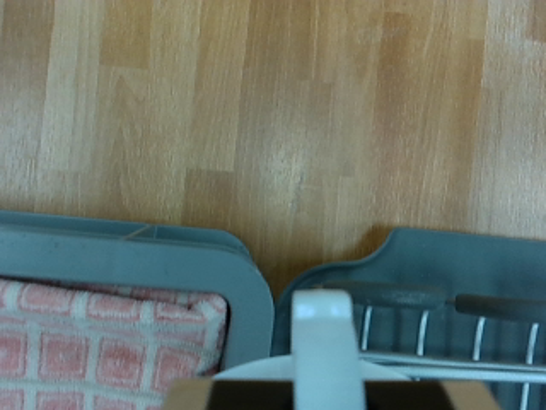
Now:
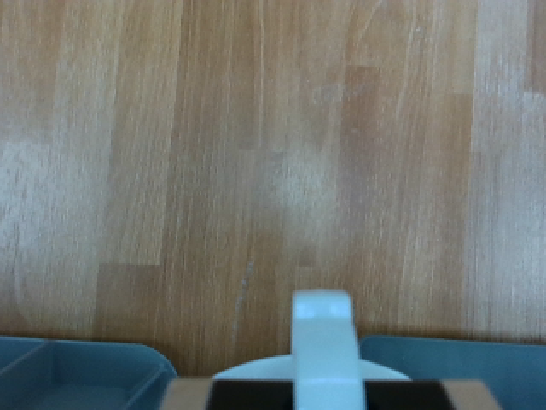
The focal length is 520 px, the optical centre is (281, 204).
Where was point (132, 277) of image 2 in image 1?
[211, 180]
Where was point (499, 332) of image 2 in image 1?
[496, 233]
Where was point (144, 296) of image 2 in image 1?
[220, 195]
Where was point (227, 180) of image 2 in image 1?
[287, 104]
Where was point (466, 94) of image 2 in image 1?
[479, 40]
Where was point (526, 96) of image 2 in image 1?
[527, 43]
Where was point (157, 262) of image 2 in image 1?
[231, 169]
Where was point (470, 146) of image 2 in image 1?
[481, 83]
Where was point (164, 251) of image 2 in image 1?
[236, 161]
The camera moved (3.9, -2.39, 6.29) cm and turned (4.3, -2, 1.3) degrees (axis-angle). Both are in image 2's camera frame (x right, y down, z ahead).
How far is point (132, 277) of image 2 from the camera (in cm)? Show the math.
In image 1: (211, 180)
Lens distortion: small
With the camera's turn undone = (211, 180) rotated by (-4.3, 2, -1.3) degrees = (229, 220)
Parallax in x = 229 - 132 = 97 px
Pixels from centre = 229 - 281 = -52 px
Depth = (focal length * move right - pixels from centre * move ahead) / parallax = (520 * 3.9 - (-52) * 6.29) / 97 = (2028 - (-327.08)) / 97 = 2355.08 / 97 = 24.3 cm
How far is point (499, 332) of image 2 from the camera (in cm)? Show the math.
In image 1: (496, 233)
Lens distortion: small
With the camera's turn undone = (496, 233) rotated by (-4.3, 2, -1.3) degrees = (520, 268)
Parallax in y = 268 - 332 = -64 px
Pixels from centre = 268 - 204 = 64 px
Depth = (focal length * move down - pixels from centre * move ahead) / parallax = (520 * (-2.39) - 64 * 6.29) / (-64) = (-1242.8 - 402.56) / (-64) = -1645.36 / (-64) = 25.7 cm
